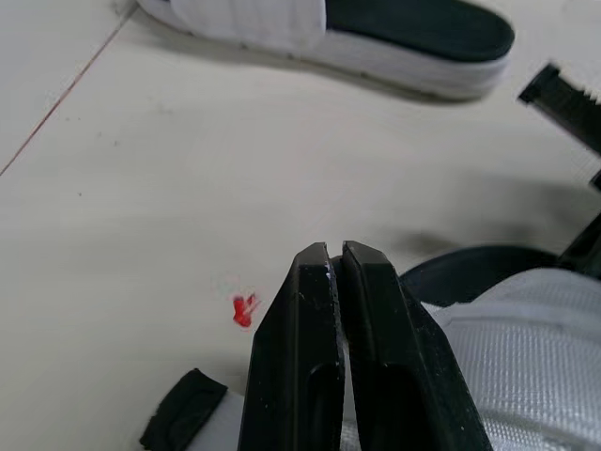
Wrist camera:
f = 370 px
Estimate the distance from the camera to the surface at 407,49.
0.215 m from the camera.
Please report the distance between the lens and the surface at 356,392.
Looks like 0.065 m.
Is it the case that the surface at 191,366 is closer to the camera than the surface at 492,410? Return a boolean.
False
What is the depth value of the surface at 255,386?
Its depth is about 0.059 m.
